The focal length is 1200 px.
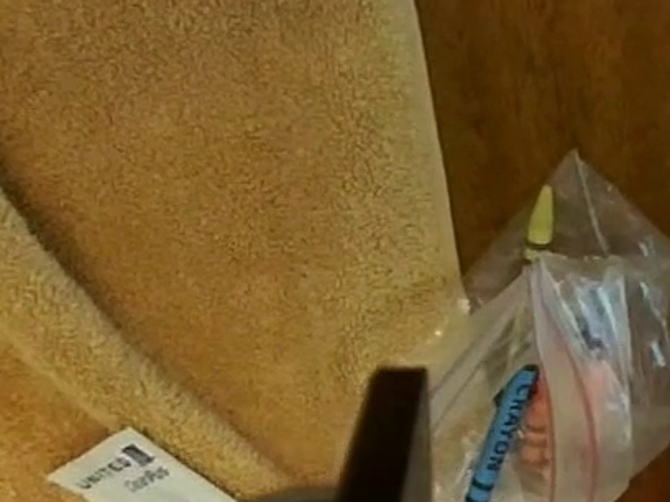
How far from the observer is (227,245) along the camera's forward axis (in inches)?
15.74

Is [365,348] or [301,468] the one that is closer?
[365,348]

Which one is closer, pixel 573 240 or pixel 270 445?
pixel 573 240

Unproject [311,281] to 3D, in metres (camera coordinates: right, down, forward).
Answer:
(-0.007, 0.010, 0.397)

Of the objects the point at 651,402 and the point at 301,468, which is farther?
the point at 301,468

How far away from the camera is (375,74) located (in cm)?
36.9

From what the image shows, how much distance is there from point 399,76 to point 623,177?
0.077 meters

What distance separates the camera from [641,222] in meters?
0.373

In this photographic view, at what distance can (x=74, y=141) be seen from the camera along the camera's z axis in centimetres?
39.5

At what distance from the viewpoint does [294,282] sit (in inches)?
15.77

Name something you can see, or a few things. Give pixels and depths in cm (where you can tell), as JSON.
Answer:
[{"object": "blue crayon", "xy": [500, 445], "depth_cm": 39.9}, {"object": "clear plastic bag", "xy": [641, 358]}]

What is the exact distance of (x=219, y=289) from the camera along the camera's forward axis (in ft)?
1.338

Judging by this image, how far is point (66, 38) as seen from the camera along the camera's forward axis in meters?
0.383

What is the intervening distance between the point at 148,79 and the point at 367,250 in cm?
8.5

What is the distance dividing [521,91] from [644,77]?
3.8 cm

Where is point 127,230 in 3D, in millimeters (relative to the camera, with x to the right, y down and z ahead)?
(-65, -7, 403)

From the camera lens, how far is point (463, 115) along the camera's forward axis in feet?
1.225

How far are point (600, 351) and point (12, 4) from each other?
204mm
